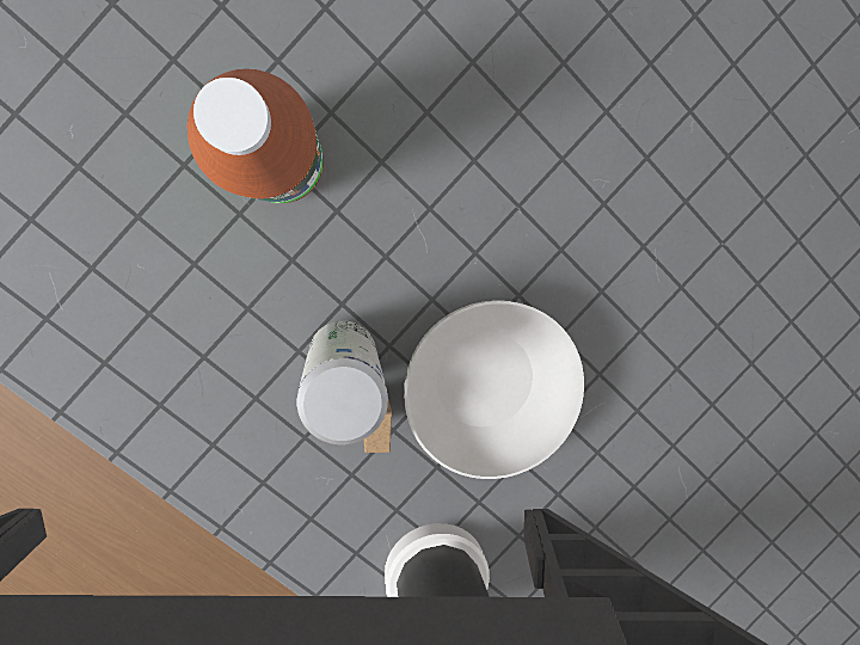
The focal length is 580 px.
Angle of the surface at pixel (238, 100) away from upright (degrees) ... 90
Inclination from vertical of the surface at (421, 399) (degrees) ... 53
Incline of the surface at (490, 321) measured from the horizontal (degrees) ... 30
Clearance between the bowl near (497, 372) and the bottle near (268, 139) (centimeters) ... 13.4
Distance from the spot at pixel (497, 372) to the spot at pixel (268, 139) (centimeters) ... 28.2
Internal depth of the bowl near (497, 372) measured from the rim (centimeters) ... 3.6
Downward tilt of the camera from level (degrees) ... 77
